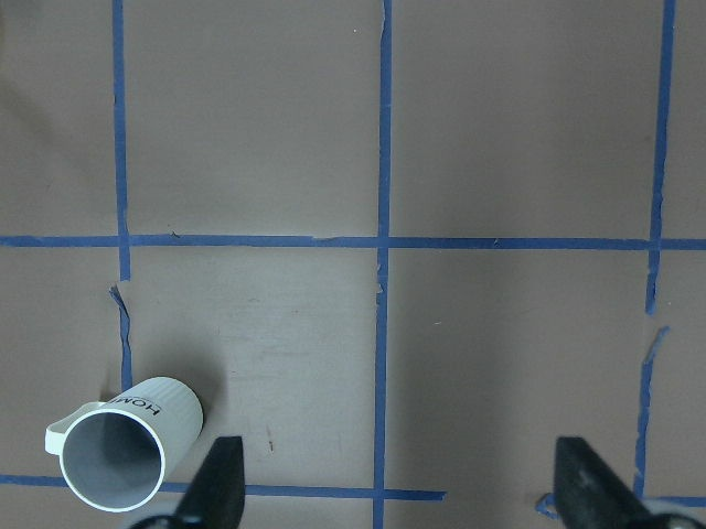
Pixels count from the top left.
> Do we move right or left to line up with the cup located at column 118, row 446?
Going by the photo, left.
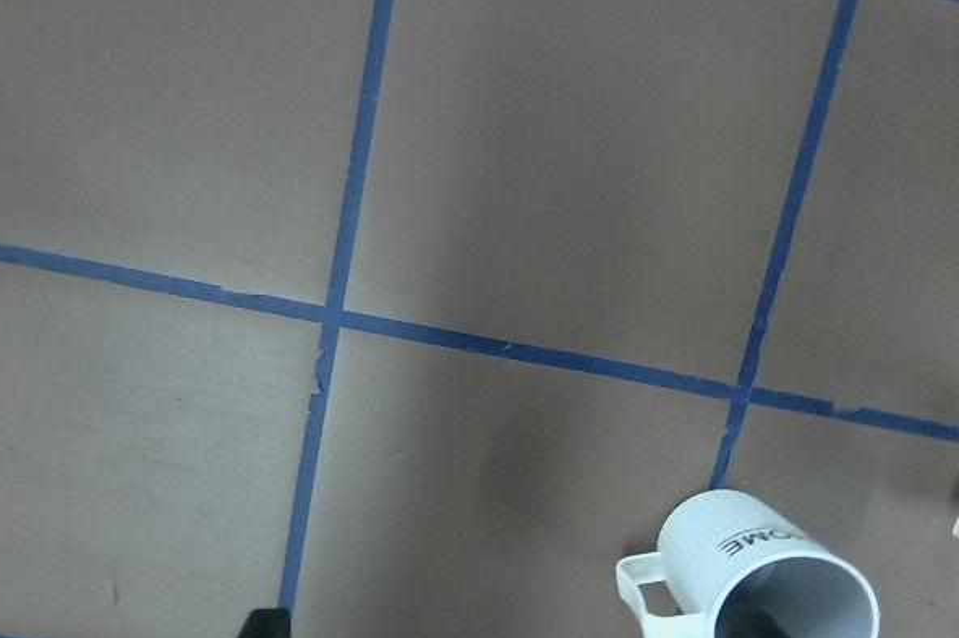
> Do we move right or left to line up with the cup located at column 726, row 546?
Going by the photo, right.
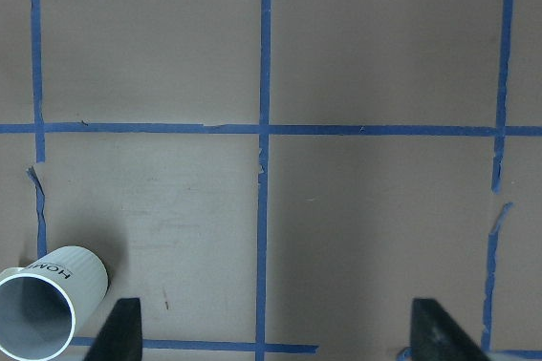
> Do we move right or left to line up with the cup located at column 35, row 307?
Going by the photo, left.
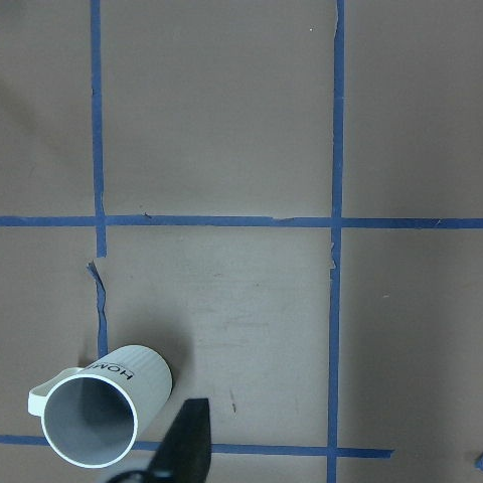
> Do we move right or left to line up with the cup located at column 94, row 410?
Going by the photo, left.
